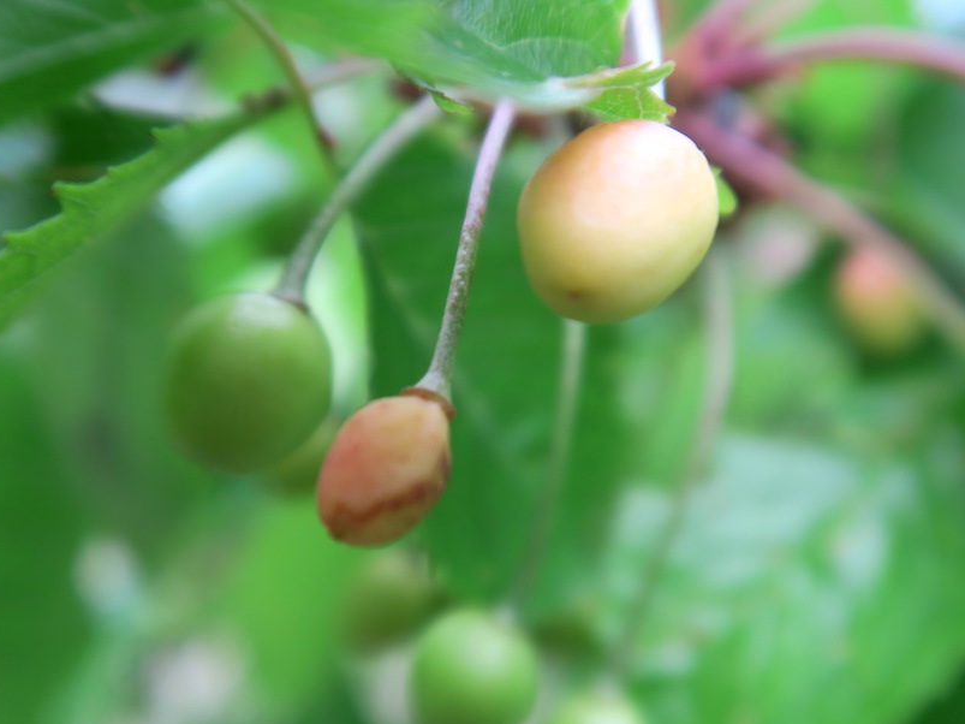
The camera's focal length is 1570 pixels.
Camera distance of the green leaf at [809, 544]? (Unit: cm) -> The range from the camera to the green leaf at [809, 544] is 13.7cm.
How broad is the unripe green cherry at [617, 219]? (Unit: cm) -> Measured across, the unripe green cherry at [617, 219] comes to 1.0cm.
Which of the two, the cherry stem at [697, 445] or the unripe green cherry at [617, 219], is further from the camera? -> Measured from the camera, the farther of the cherry stem at [697, 445] and the unripe green cherry at [617, 219] is the cherry stem.
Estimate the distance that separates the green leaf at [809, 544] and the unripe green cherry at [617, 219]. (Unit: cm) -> In the real scene, the green leaf at [809, 544] and the unripe green cherry at [617, 219] are separated by 6.2cm, point to point.
